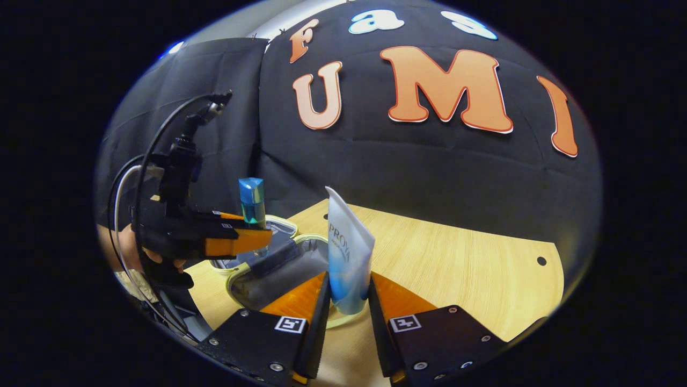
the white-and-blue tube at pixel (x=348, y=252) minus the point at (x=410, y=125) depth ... -330 mm
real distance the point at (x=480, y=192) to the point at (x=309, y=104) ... 716 mm
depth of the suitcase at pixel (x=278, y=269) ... 391 mm
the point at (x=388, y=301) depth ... 89 mm
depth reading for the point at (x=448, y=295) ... 282 mm
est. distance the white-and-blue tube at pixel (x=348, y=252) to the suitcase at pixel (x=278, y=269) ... 382 mm
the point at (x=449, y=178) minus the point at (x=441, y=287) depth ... 139 mm
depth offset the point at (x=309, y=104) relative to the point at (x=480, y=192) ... 177 mm
